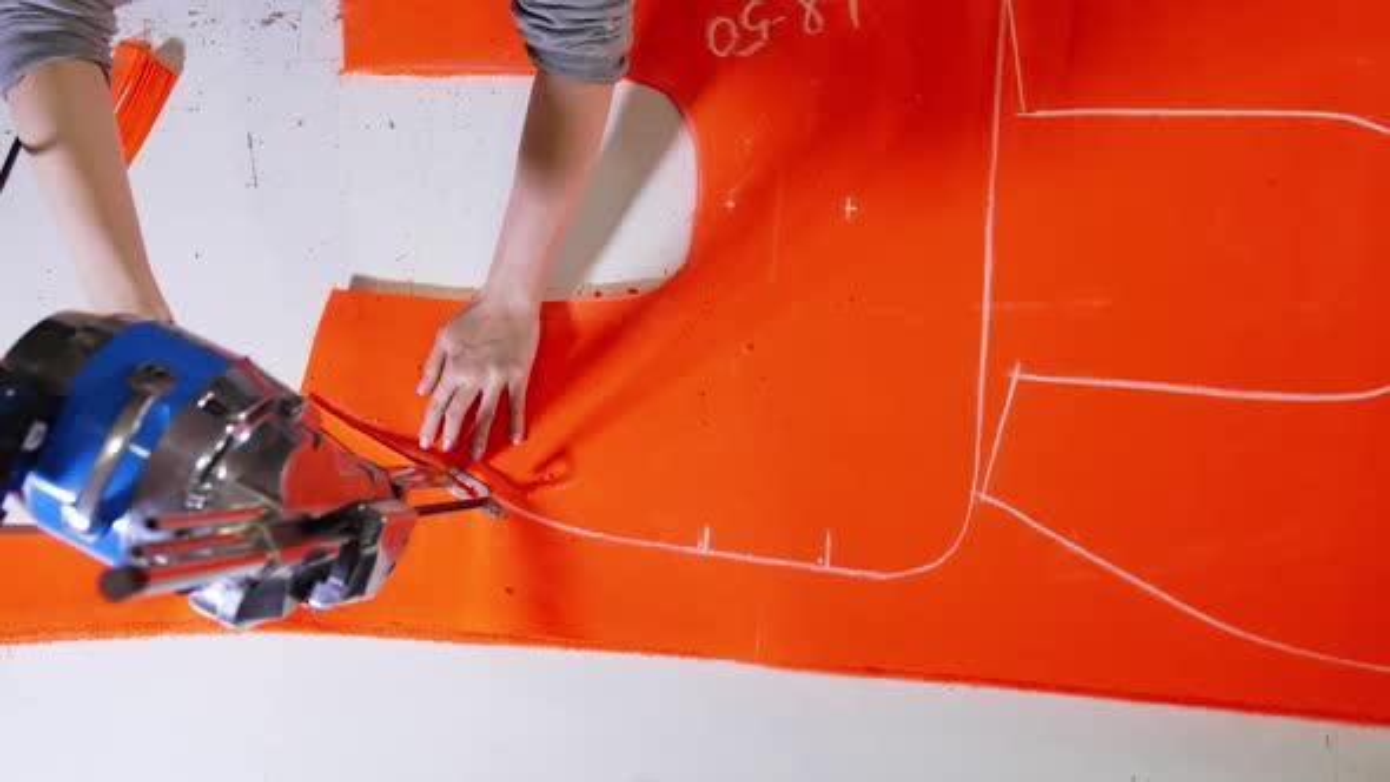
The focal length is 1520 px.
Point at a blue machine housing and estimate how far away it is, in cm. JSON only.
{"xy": [100, 422], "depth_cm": 96.2}
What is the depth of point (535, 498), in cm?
139.1
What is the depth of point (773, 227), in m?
1.397
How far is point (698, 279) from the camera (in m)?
1.402
